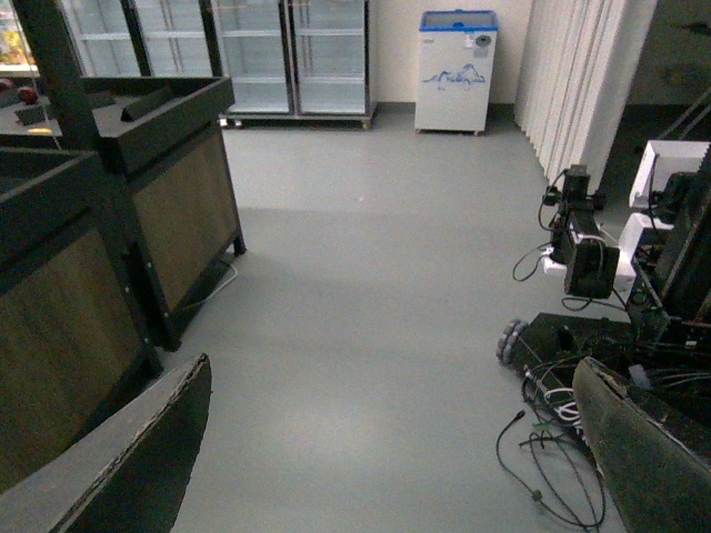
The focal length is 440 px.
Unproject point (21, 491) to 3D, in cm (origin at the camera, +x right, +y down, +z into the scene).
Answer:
(-4.7, 3.1, 6.2)

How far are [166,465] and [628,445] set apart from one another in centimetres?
8.6

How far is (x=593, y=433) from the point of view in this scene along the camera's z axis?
0.092m

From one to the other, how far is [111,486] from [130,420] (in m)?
0.012

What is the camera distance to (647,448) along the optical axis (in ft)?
0.257

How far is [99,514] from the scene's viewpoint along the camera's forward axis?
64 millimetres

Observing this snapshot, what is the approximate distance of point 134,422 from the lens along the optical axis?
0.075 metres

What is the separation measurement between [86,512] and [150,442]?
0.015m

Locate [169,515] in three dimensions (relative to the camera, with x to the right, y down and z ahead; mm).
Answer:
(-35, 46, 83)

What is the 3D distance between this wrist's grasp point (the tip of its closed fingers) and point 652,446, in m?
0.051

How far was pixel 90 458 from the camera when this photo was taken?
6.7 cm

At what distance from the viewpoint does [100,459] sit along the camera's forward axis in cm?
6.7

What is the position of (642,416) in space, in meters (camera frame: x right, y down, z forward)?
(0.052, 0.026, 0.079)

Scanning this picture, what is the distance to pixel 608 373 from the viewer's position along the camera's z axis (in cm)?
9.1

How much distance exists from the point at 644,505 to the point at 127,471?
90 millimetres

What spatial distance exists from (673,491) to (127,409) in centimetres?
9.5

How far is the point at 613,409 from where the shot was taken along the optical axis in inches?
3.39

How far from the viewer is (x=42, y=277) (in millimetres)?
914
